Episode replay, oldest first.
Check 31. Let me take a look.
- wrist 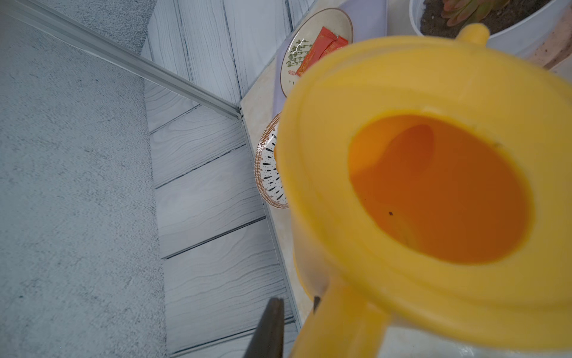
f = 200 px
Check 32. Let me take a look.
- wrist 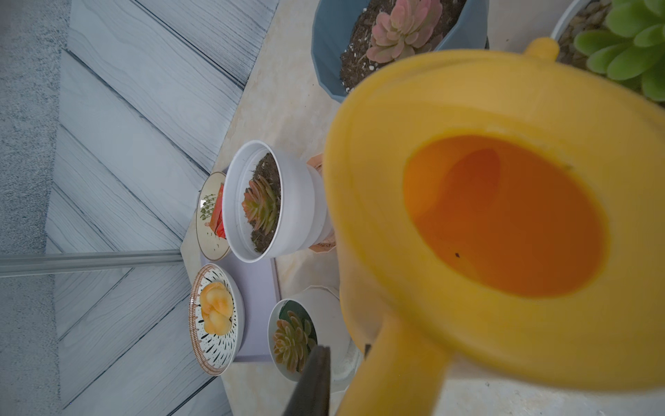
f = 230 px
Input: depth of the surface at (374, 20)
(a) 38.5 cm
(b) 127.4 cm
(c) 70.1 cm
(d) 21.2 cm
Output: (d) 21.2 cm
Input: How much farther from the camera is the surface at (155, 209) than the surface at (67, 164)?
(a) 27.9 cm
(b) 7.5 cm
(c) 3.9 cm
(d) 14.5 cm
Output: (d) 14.5 cm
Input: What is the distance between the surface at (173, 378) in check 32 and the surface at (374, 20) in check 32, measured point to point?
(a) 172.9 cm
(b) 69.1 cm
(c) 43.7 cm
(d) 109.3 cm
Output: (b) 69.1 cm
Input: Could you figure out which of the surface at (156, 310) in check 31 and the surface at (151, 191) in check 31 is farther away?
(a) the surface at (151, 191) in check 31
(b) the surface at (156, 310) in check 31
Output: (a) the surface at (151, 191) in check 31
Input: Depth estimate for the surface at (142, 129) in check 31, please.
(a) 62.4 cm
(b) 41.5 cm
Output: (b) 41.5 cm
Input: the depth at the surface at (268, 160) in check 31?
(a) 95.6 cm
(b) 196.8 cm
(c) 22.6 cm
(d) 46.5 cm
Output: (d) 46.5 cm
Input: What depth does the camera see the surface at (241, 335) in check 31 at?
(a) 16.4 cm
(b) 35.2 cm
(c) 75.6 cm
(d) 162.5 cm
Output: (b) 35.2 cm
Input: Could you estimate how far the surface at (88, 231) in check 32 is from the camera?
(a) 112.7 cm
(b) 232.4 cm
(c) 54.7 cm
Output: (c) 54.7 cm
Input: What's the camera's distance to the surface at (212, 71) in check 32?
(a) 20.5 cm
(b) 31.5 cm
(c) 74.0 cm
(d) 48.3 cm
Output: (d) 48.3 cm
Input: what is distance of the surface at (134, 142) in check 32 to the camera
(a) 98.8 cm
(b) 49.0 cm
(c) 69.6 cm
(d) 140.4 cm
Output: (b) 49.0 cm
